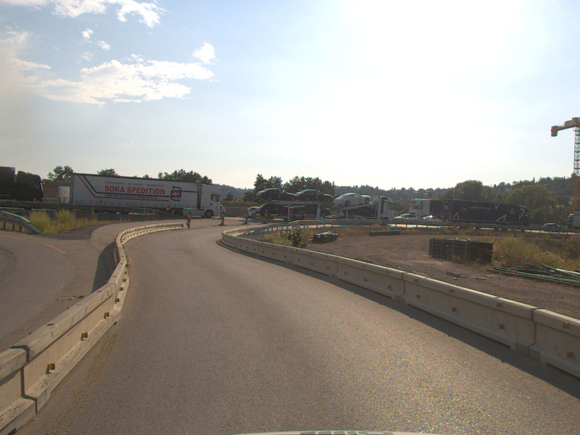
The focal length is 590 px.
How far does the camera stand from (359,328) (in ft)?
25.9

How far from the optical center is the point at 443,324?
8.10 m

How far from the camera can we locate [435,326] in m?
7.98

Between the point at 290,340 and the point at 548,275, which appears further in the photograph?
the point at 548,275

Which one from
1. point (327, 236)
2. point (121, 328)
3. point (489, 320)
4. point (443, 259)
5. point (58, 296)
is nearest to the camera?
point (489, 320)

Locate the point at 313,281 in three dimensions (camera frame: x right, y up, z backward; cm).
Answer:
(54, -140, -1337)

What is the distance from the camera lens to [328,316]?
8787 mm

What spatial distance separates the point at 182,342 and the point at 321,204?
69723 millimetres

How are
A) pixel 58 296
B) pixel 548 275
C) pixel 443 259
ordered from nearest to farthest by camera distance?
pixel 58 296, pixel 548 275, pixel 443 259

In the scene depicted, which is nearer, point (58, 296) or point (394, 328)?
point (394, 328)

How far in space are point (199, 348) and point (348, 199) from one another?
72.6m

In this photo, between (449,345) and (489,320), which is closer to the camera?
(449,345)

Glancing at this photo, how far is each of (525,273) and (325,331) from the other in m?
17.3

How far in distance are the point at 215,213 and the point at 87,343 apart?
6430cm

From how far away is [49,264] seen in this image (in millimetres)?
17130

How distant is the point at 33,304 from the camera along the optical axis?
32.7 ft

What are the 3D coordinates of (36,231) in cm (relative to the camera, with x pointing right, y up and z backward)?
(-1342, -72, -3170)

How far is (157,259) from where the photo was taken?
1892 centimetres

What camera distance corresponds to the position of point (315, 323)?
817 cm

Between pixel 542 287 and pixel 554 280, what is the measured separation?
2.24 meters

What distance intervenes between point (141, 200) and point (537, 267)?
50.8m

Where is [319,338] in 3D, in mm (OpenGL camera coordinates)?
(369, -1430, -7293)

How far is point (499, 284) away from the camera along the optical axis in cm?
1808
